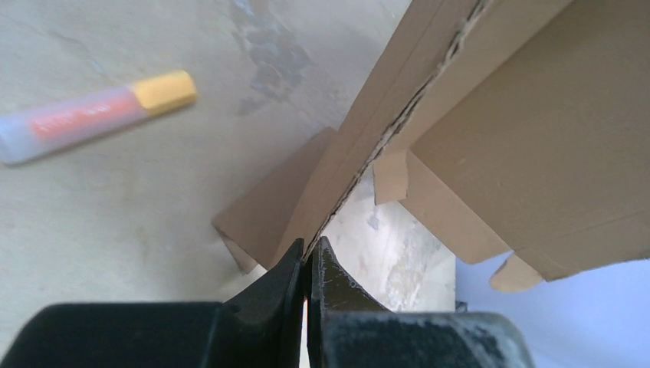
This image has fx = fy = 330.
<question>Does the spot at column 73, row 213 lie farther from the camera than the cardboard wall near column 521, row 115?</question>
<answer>No</answer>
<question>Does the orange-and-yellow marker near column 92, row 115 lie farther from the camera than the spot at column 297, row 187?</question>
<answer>No</answer>
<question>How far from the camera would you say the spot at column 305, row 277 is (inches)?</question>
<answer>4.6 inches</answer>
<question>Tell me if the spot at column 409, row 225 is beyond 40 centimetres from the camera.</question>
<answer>Yes</answer>
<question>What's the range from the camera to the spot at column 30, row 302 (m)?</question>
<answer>0.179 metres</answer>
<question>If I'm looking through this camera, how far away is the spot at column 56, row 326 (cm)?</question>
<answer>3.2 centimetres</answer>
